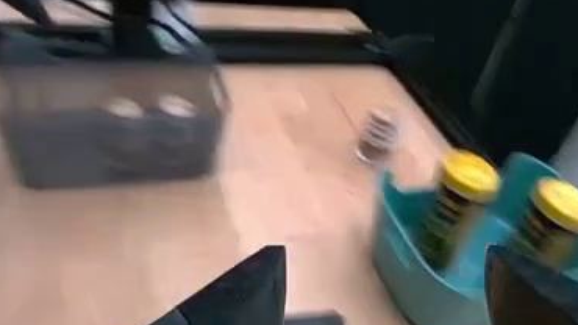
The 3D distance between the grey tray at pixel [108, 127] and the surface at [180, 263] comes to 13.5cm.
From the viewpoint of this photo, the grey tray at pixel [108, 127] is 45.6cm away.
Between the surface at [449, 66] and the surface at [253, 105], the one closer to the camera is the surface at [253, 105].
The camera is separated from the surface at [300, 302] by 41.8cm.
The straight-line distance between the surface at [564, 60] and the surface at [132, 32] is 160.8cm.
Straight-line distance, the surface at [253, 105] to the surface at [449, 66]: 114.0cm.
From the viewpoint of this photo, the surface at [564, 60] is 170.9cm away.
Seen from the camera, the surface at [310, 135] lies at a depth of 60.0cm.
